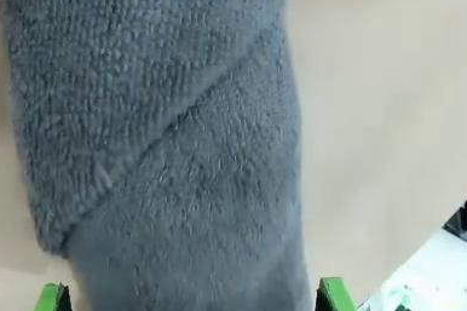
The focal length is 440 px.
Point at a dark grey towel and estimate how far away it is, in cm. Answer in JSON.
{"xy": [166, 200], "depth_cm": 12.0}
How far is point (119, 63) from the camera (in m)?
0.109
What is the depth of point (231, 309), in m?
0.133
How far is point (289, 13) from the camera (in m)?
0.210
